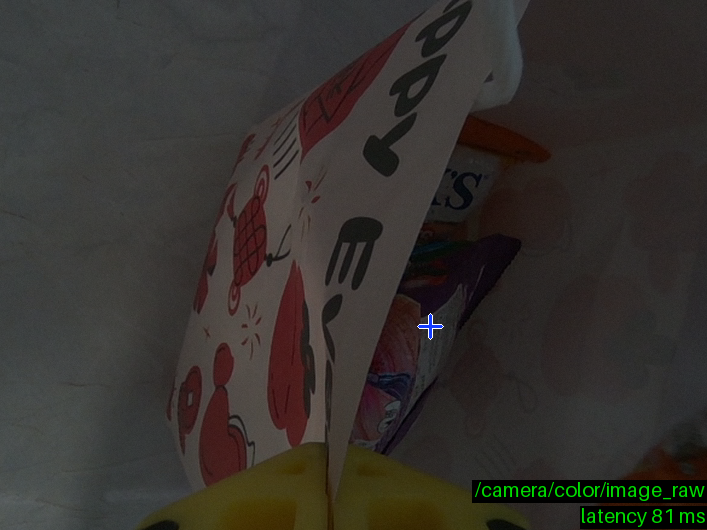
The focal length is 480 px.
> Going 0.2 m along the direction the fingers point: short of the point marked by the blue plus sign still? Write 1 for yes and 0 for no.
0
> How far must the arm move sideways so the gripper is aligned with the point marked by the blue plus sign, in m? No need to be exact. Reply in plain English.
To be in line with the point marked by the blue plus sign, the fingertips should slide 0.04 m right.
